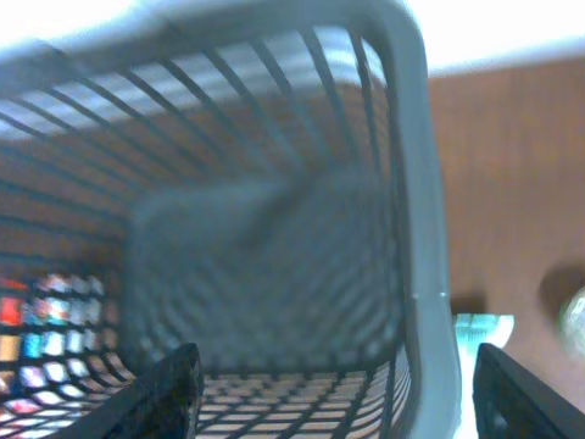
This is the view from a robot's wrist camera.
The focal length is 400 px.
> what's the forward distance to the basket at (196, 168) from the fingertips along the gripper's axis
Answer in millimeters.
Roughly 353 mm.
> In the left-right direction, how far is the basket at (196, 168) from the fingers (millimeters)?
Left by 165 mm.
